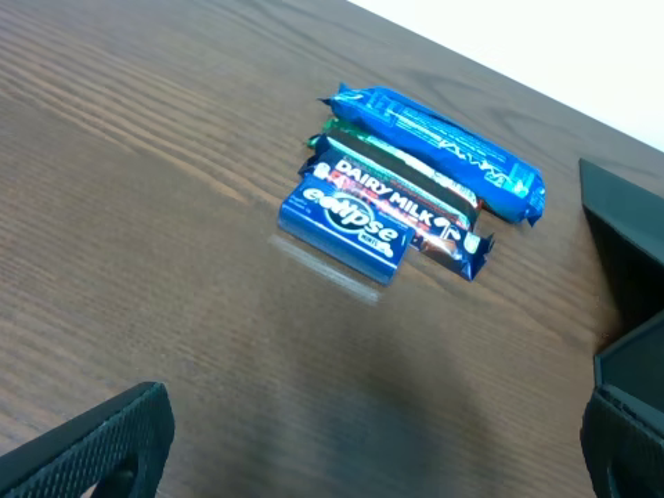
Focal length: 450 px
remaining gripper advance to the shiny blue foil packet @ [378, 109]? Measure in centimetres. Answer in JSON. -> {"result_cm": 27.1}
